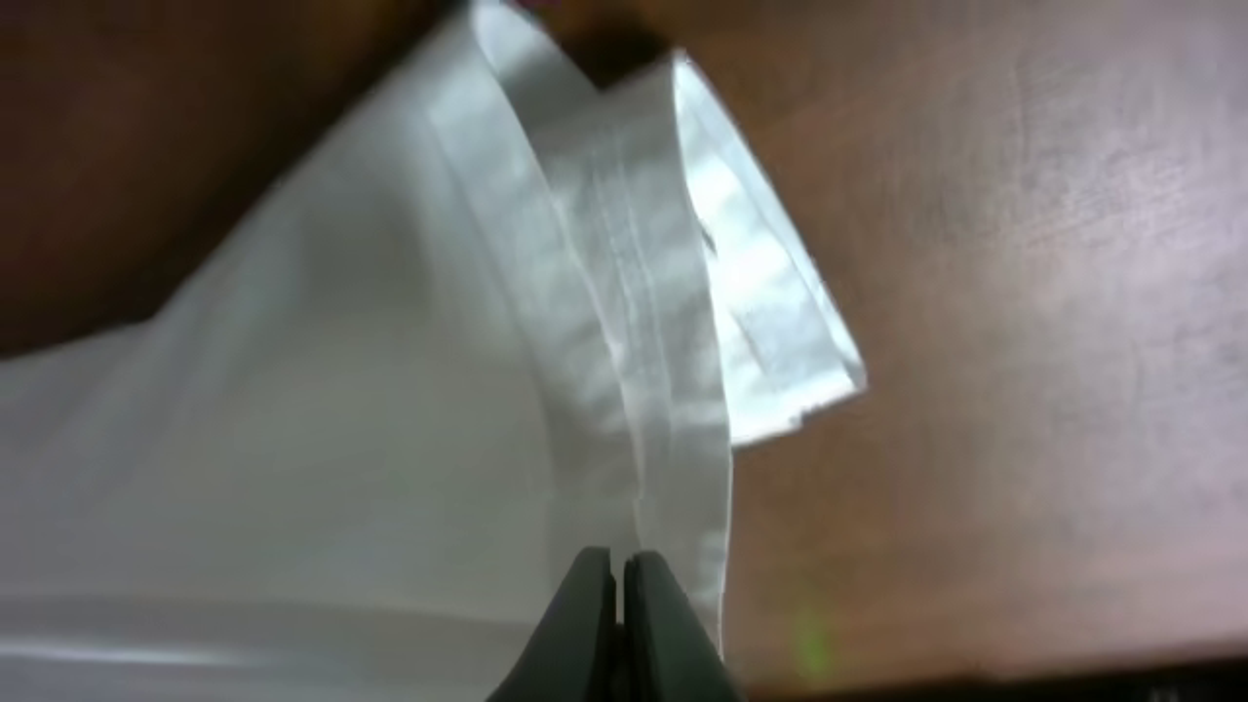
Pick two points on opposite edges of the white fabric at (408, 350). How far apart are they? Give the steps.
Physical span ≈ 27.3 cm
Endpoints: (55, 350), (853, 350)
Apparent span = 853 − 55 = 798 px
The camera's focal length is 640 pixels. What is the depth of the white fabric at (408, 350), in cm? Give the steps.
Distance = focal length × physical span ÷ apparent span = 640 × 27.3 ÷ 798 = 21.9 cm
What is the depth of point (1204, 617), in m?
0.25
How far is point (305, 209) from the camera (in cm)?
17.4
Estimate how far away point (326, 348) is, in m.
0.20
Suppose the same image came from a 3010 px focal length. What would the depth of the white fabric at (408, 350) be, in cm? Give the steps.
Distance = focal length × physical span ÷ apparent span = 3010 × 27.3 ÷ 798 = 103.0 cm
